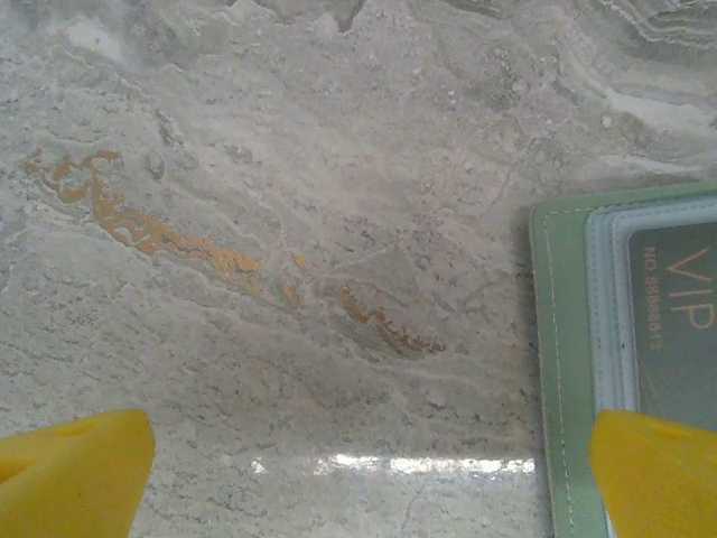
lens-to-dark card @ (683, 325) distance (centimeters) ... 11
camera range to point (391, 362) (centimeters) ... 12
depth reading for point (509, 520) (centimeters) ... 12
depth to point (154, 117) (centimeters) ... 12
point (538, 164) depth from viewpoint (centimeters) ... 11
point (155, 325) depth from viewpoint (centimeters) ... 12
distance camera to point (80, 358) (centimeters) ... 12
